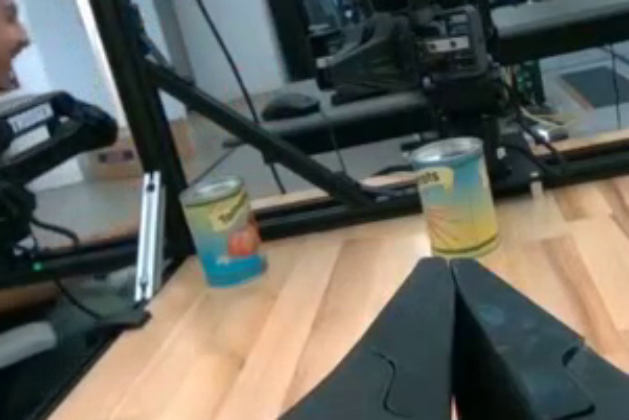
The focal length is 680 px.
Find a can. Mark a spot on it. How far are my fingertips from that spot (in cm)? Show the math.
Where the fingertips would meet: pixel (457, 283), depth ~ 10.9 cm
Can: pixel (458, 212), depth ~ 61.1 cm
Forward = object depth - fingertip depth = 61.1 - 10.9 = 50.2 cm
Right of the fingertips ~ 4.9 cm
Down from the fingertips ~ 2.2 cm
Straight-line distance = sqrt(forward**2 + right**2 + down**2) = sqrt(50.2**2 + 4.9**2 + 2.2**2) = 50.5 cm
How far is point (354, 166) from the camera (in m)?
1.050
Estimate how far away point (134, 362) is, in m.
0.569
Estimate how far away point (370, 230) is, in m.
0.746
